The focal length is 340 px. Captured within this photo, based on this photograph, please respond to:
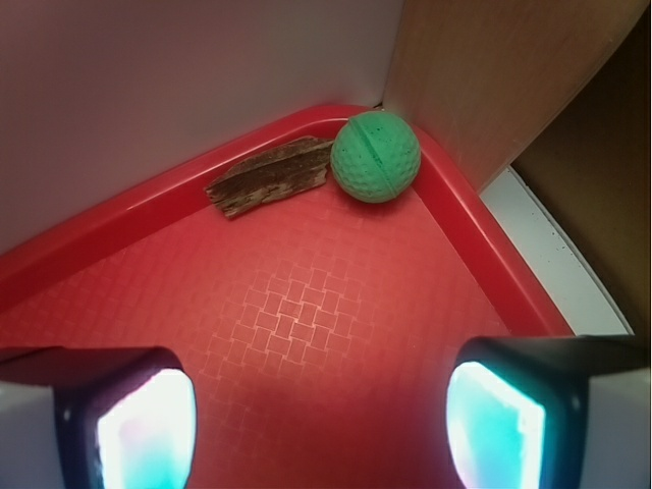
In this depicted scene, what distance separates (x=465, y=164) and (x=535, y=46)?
0.064 meters

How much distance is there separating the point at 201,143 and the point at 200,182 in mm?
19

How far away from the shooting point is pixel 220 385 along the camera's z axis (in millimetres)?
144

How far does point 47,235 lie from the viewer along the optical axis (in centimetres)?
15.3

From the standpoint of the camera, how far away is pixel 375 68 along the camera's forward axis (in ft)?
0.554

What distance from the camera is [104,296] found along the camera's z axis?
0.158 m

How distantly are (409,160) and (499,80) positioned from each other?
0.043 m

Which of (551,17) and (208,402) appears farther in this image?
(208,402)

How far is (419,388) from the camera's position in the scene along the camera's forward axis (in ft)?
0.468

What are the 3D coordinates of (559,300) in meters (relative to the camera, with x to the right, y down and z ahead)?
(0.119, 0.024, 0.153)

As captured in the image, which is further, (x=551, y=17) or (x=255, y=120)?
(x=255, y=120)

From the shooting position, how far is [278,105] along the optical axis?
0.531ft

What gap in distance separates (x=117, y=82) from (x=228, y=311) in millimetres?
102

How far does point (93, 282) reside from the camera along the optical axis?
16.0 centimetres

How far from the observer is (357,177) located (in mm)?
143

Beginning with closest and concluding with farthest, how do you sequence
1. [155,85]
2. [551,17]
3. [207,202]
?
[551,17]
[155,85]
[207,202]

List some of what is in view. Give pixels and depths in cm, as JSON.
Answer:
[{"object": "ball", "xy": [376, 157], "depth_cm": 13.8}]

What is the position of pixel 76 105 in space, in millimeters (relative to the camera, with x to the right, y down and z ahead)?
(-85, -53, 116)
